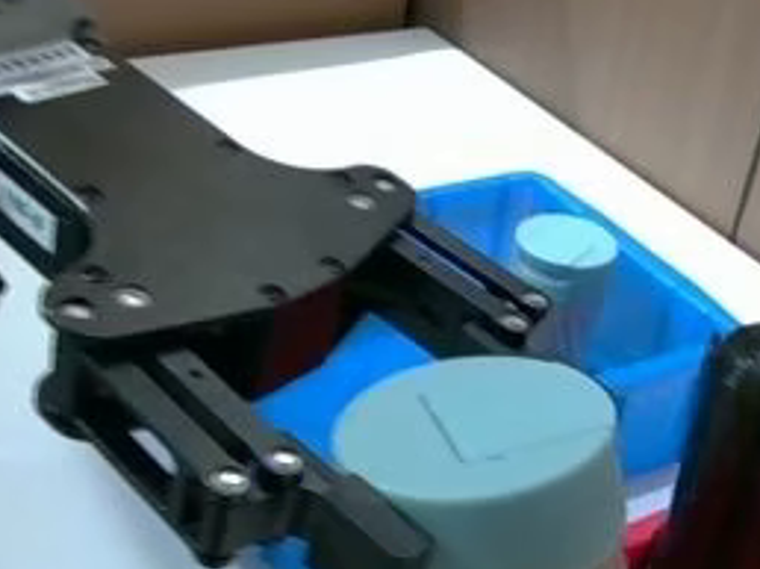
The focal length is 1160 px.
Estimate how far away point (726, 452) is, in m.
0.353
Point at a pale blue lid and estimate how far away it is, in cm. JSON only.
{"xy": [490, 449], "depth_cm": 19.2}
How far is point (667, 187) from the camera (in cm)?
79.2
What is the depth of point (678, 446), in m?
0.541
